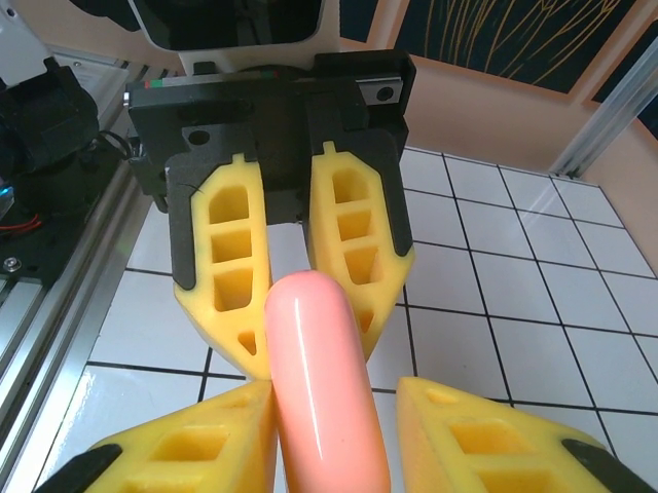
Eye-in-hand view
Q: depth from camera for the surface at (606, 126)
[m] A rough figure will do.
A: 0.69m
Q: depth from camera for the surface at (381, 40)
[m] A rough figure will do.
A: 0.61m
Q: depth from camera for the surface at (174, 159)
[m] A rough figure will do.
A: 0.11m
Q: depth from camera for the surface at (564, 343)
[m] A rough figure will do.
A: 0.47m
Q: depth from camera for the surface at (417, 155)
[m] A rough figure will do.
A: 0.65m
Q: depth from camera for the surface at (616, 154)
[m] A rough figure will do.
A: 0.69m
